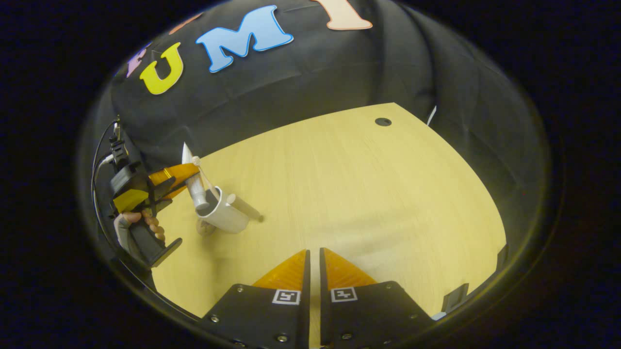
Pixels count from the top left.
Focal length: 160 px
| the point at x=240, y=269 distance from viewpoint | 25.1 centimeters |
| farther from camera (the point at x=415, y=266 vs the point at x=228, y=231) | the point at x=228, y=231 |
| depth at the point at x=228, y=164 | 51.1 centimeters |
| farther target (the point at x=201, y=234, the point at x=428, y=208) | the point at x=201, y=234 |
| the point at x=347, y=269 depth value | 10.2 centimeters |
